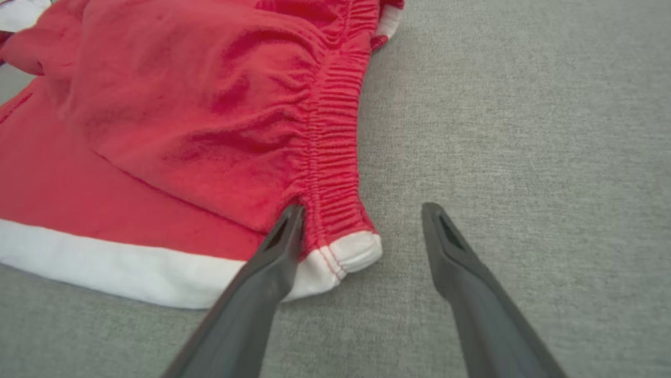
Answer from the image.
- In the actual world, the spot at pixel (411, 321) is how far from the spot at pixel (286, 1) in cm? Number only.
= 16.0
- Give me the depth of the spot at pixel (286, 1). I need it in cm. Number only.
= 15.1
- Depth estimate for the spot at pixel (367, 39), please. I need it in cm. Number only.
= 13.3
- So how far away from us is the spot at pixel (104, 83) in this picture in cm? Number only.
= 14.2
- What's the z-distance of the spot at pixel (308, 304) from the camera in cm? Number only.
= 10.8
